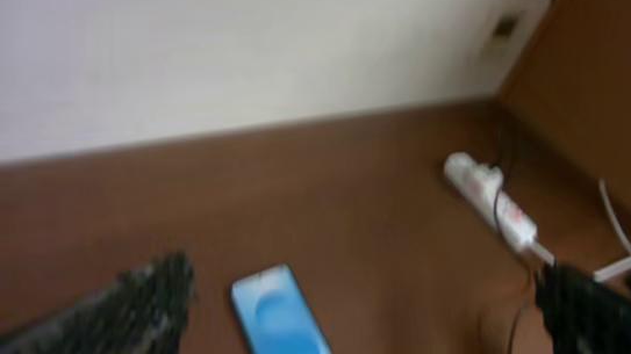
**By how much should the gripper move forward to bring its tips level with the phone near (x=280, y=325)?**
The phone near (x=280, y=325) is 22.5 centimetres ahead.

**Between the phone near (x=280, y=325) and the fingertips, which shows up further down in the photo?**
In the photo, the phone near (x=280, y=325) appears further down.

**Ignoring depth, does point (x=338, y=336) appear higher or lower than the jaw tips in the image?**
Point (x=338, y=336) is lower in the image.

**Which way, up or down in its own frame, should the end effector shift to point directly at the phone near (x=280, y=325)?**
The gripper should go down.

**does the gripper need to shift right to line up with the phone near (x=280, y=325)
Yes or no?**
no

